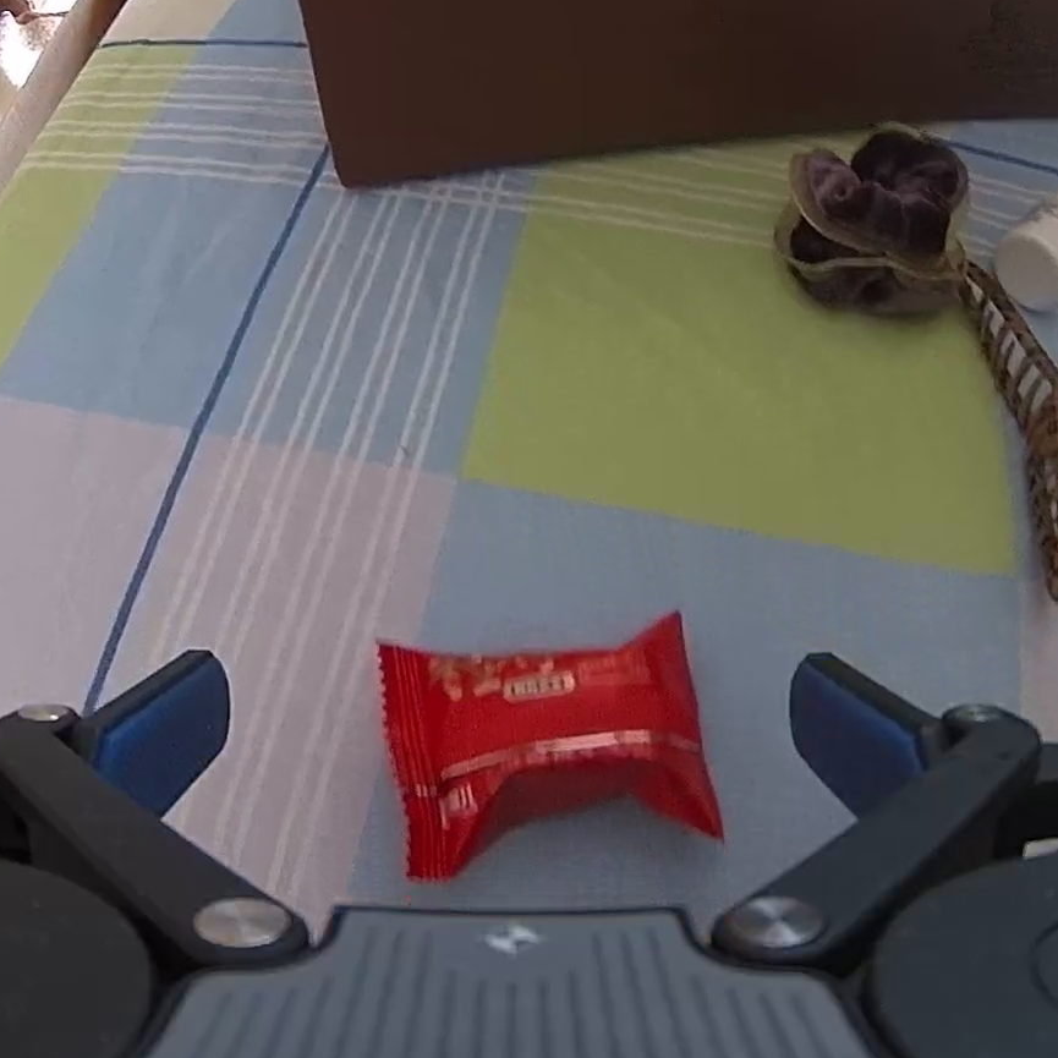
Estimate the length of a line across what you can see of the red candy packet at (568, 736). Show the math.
Physical size ≈ 6.2 cm
Edges: (391, 765), (700, 716)
Apparent size = sqrt((700 - 391)^2 + (765 - 716)^2) = 313 px
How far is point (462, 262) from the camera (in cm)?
26.9
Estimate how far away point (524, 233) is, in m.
0.275
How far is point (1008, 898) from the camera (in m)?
0.057
